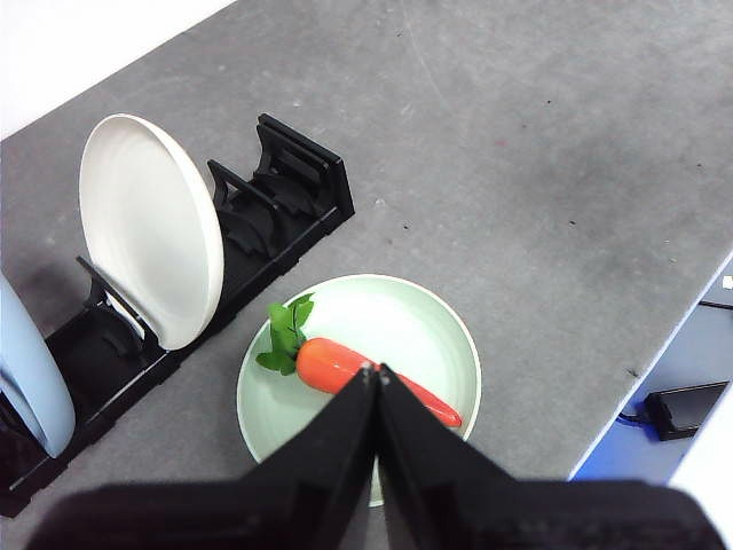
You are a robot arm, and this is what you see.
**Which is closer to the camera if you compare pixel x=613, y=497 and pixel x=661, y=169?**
Pixel x=613, y=497

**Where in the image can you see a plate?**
x=430, y=332

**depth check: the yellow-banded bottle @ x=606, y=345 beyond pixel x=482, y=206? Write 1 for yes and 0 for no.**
Not found

